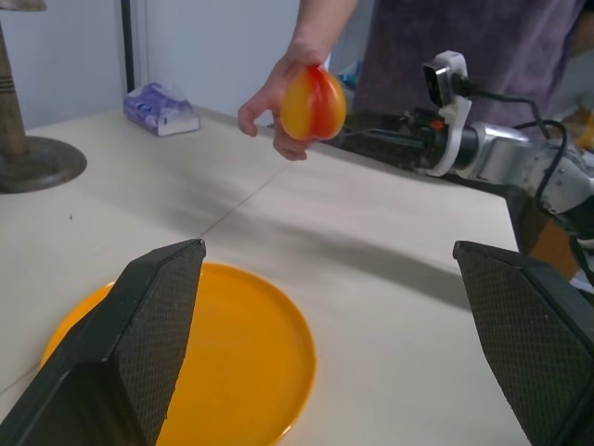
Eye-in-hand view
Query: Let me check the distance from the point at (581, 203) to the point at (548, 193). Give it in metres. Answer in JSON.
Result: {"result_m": 0.028}
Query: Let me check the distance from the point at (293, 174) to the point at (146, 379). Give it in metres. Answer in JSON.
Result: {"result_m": 0.557}
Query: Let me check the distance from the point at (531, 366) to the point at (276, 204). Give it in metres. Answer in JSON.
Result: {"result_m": 0.454}
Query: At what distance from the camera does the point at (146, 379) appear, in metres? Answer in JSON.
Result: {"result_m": 0.065}
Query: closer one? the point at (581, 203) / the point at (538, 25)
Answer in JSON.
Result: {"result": "point at (581, 203)"}
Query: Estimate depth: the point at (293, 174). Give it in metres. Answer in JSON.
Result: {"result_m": 0.611}
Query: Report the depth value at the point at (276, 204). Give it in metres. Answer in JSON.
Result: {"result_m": 0.514}
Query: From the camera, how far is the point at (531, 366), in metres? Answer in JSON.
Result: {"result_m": 0.071}
